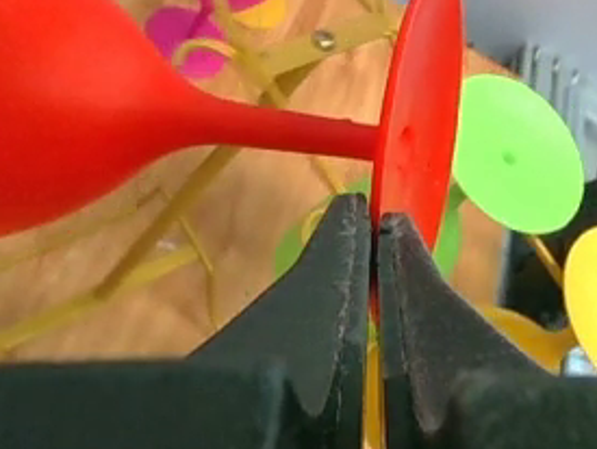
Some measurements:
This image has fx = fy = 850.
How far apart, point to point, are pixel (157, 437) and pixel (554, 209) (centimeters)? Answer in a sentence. That's roughly 34.0 centimeters.
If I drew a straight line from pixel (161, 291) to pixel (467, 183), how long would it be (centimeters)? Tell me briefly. Best guess: 34.4 centimeters.
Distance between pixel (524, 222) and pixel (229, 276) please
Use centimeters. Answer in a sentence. The distance is about 35.0 centimeters.
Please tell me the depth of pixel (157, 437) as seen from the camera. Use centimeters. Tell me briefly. Roughly 3.4 centimeters from the viewpoint.
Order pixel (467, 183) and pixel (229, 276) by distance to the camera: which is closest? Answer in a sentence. The nearer one is pixel (467, 183).
